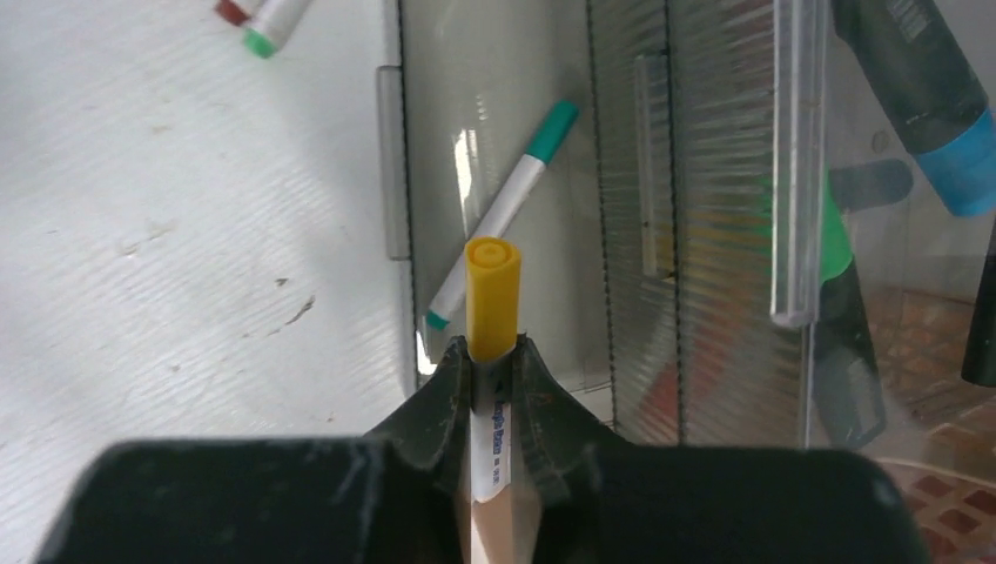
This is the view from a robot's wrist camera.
Which one is closer to the lens, the teal-capped marker or the yellow cap, in this image? Use a full sentence. -> Weighing the teal-capped marker against the yellow cap for camera distance, the nearer is the yellow cap.
Test: the yellow cap width greater than 1 inch? Reply YES or NO. -> NO
